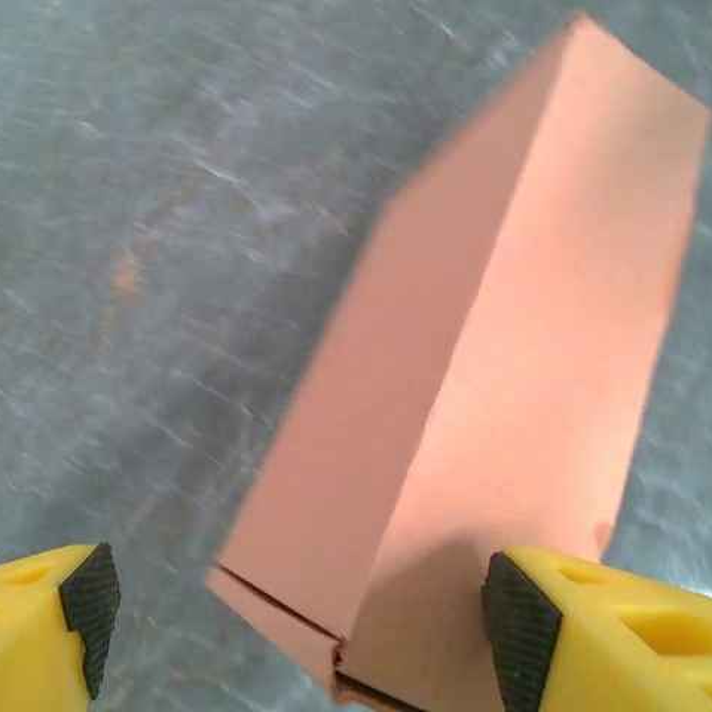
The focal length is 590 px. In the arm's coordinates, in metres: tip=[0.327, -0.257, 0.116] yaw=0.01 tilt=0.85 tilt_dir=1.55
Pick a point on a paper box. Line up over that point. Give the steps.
Paper box: pixel (460, 425)
Going straight down, the gripper lands at: (299, 578)
Offset right in the picture ≈ 0.029 m
Offset up in the picture ≈ 0.025 m
Picture right, in the arm's axes = (cos(yaw), sin(yaw)) = (cos(0.01), sin(0.01)) = (1.000, 0.010)
Picture up, in the arm's axes = (-sin(yaw), cos(yaw)) = (-0.010, 1.000)
Move = offset right × picture right + offset up × picture up = 0.029 × (1.000, 0.010) + 0.025 × (-0.010, 1.000) = (0.029, 0.025) m
Target = tip + move = (0.327, -0.257) + (0.029, 0.025) = (0.356, -0.232) m
Length of the move = √(0.029² + 0.025²) = 0.038 m
Lined up already (within 0.02 m)? 0.038 ≥ 0.02, so no
